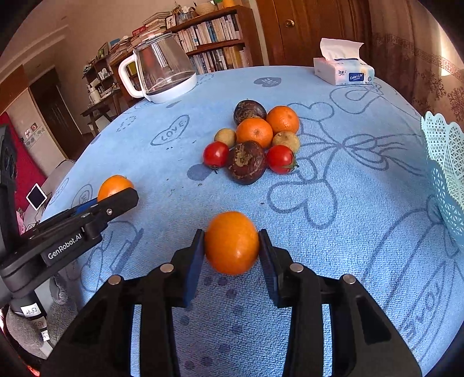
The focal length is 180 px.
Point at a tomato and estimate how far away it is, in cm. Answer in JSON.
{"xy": [281, 157], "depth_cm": 15.1}
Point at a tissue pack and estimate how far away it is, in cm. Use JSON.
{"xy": [340, 65], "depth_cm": 24.2}
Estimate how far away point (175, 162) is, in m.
0.217
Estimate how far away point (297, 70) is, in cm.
35.7
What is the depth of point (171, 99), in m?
0.393
